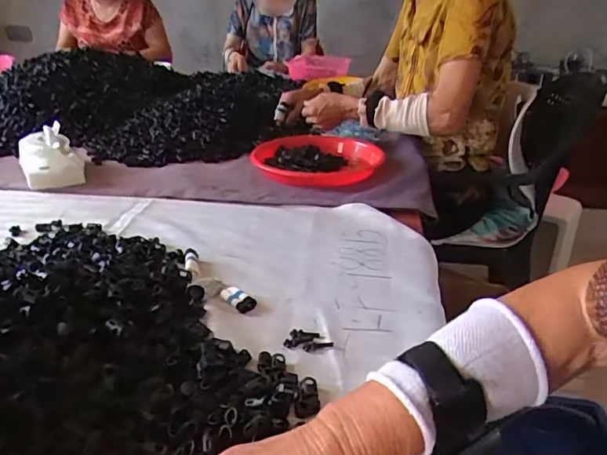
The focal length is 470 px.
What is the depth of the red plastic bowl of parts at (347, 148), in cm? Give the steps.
Endpoints: (249, 155), (385, 160)
Actual span ≈ 23.9 cm
Span in pixels = √((385 - 249)² + (160 - 155)²) = 136 px
Distance from the camera = focal length × actual span / span in pixels = 470 × 23.9 / 136 = 82.6 cm
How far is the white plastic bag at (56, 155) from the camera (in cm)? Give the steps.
Endpoints: (55, 120), (55, 188)
Actual span ≈ 12.0 cm
Span in pixels = 188 - 120 = 68 px
Distance from the camera = focal length × actual span / span in pixels = 470 × 12.0 / 68 = 82.9 cm
